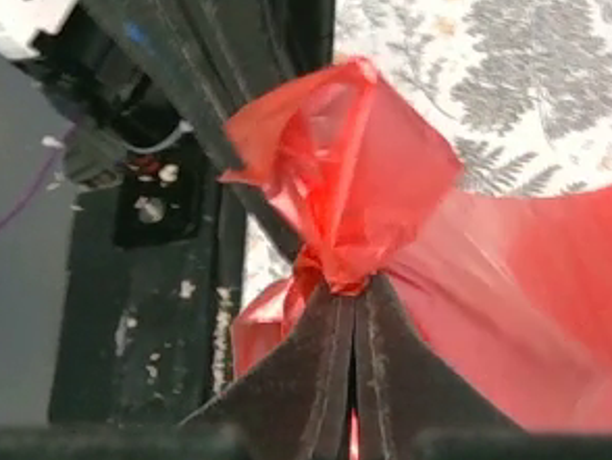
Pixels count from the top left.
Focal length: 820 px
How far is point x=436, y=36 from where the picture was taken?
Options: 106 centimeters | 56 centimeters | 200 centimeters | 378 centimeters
56 centimeters
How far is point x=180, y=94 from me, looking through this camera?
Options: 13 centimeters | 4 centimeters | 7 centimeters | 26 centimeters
13 centimeters
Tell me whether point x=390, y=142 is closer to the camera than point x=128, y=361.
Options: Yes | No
Yes
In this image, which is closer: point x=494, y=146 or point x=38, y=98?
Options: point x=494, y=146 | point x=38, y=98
point x=494, y=146
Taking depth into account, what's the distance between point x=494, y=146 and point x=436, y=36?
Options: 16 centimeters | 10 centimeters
10 centimeters
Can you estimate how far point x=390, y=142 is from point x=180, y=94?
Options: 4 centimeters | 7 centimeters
4 centimeters
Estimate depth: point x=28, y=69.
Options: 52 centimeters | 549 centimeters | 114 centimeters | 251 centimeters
52 centimeters
